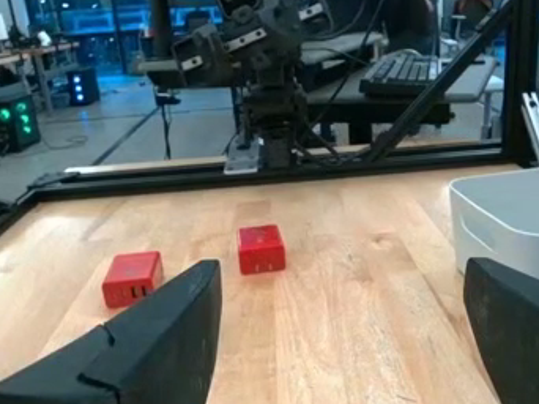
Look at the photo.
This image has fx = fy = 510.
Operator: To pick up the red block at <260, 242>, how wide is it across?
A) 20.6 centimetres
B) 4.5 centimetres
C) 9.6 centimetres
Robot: B
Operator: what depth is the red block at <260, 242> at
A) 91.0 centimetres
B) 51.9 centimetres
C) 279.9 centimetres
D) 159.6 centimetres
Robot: B
